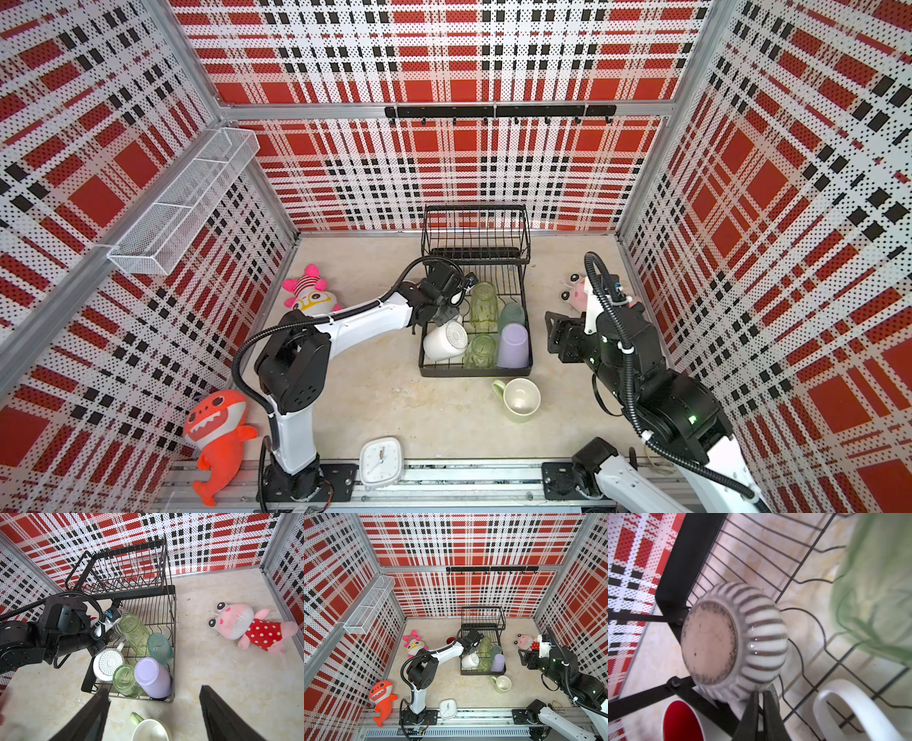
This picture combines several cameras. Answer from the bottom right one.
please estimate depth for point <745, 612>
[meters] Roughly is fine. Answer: Approximately 0.09 meters.
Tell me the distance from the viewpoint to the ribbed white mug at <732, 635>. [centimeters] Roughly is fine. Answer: I'd say 9 centimeters.
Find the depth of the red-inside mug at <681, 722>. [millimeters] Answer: The camera is 175 millimeters from the red-inside mug at <681, 722>.
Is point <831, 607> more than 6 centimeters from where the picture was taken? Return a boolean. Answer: True
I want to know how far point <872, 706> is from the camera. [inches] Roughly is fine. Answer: Point <872, 706> sits about 3 inches away.
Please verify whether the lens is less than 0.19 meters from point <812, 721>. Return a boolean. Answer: True
